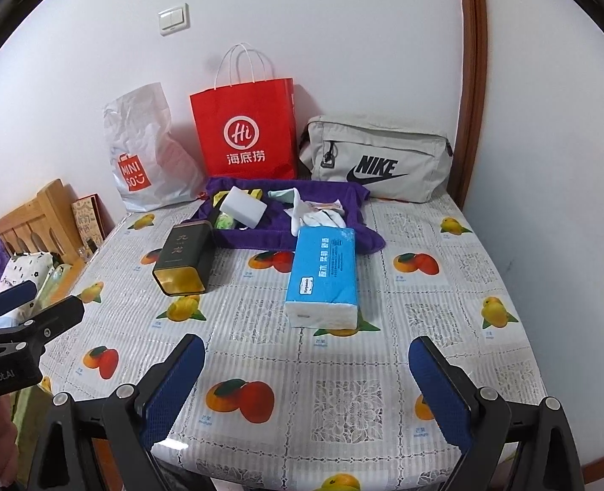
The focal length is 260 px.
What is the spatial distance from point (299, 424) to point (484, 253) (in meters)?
0.459

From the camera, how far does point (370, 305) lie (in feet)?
1.186

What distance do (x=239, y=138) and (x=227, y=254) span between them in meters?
0.291

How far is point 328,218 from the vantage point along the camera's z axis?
471 millimetres

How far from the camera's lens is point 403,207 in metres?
0.565

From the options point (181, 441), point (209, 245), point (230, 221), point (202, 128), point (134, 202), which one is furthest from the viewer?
point (134, 202)

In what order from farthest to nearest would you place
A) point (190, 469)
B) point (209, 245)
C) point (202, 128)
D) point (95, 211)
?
point (95, 211)
point (202, 128)
point (209, 245)
point (190, 469)

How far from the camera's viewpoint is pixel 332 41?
20.34 inches

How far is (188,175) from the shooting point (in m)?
0.609

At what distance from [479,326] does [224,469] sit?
386 millimetres

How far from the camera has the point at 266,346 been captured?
0.316 m

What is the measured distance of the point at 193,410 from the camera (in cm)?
24.6

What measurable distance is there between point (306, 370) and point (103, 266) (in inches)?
19.76

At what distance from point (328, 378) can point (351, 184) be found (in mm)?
425

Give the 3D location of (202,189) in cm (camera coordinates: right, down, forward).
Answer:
(-26.9, -15.3, 65.9)

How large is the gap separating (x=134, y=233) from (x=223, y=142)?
315 mm

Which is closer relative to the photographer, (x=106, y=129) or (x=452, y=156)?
(x=106, y=129)

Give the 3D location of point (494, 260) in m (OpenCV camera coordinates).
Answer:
(0.521, 0.031, 0.566)

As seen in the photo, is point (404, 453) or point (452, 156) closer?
point (404, 453)

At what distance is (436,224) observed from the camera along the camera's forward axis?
51.1 centimetres

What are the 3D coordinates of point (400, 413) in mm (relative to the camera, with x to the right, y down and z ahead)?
(109, 185, 231)

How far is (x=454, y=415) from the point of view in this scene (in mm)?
61

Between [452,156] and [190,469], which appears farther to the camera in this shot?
[452,156]
